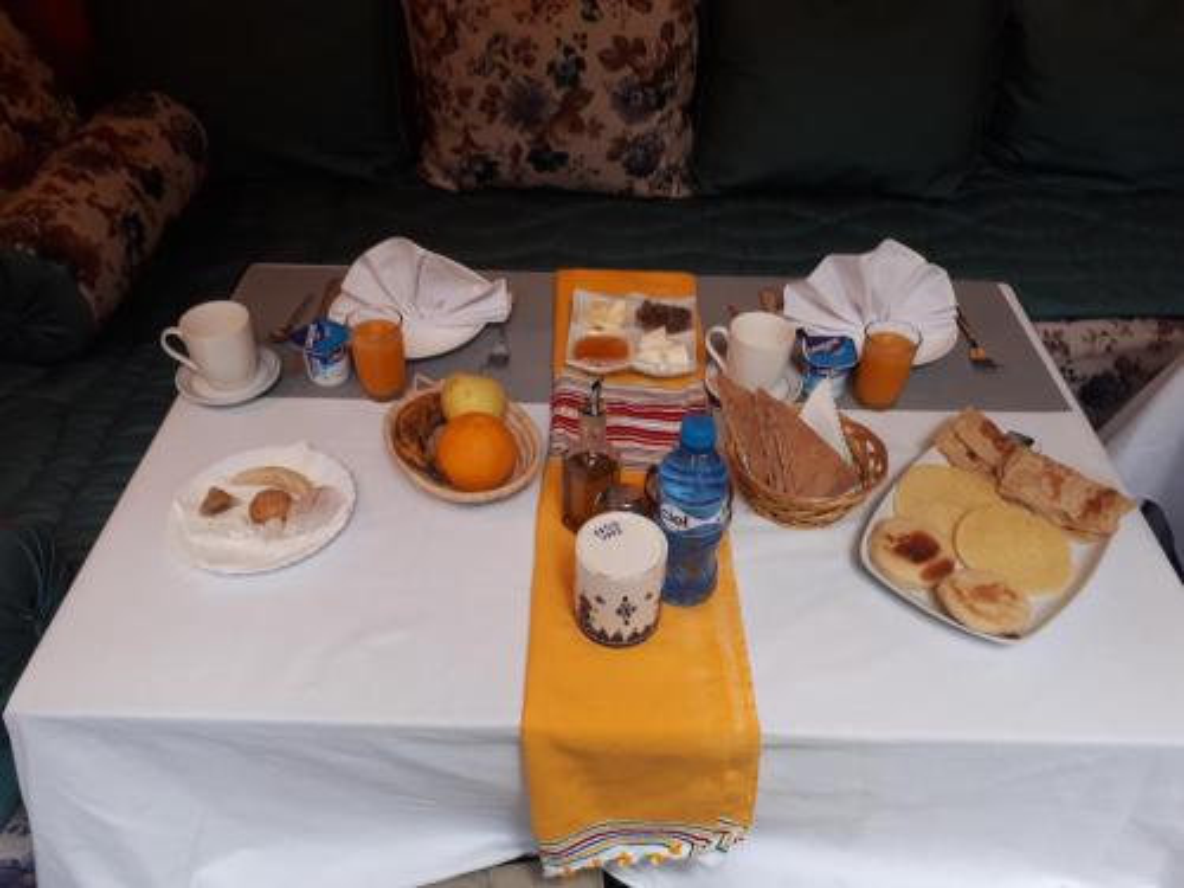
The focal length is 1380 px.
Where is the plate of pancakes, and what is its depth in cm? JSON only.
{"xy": [991, 531], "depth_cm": 169.1}
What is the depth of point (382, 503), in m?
1.75
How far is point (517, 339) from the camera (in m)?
2.08
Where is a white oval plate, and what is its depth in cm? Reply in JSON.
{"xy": [237, 526], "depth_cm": 167.2}
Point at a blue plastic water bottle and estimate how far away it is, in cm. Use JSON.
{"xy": [692, 510], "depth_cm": 154.7}
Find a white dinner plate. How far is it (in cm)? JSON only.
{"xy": [931, 602], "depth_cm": 162.3}
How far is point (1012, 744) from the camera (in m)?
1.49
